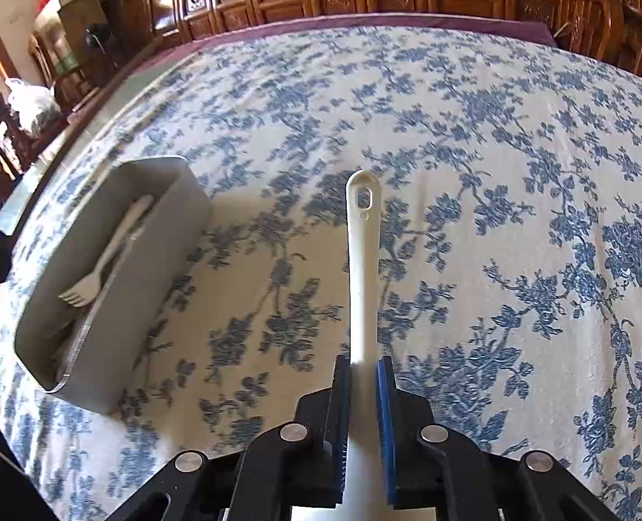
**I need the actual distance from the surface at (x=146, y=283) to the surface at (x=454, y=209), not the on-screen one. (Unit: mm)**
About 229 millimeters.

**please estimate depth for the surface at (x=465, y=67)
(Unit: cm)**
About 36.6 centimeters.

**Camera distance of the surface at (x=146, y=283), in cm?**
About 22.3 centimeters.

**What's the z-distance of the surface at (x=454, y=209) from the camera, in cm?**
About 23.0 centimeters.

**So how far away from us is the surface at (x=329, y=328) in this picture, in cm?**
About 19.9 centimeters.

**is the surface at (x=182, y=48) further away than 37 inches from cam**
Yep.

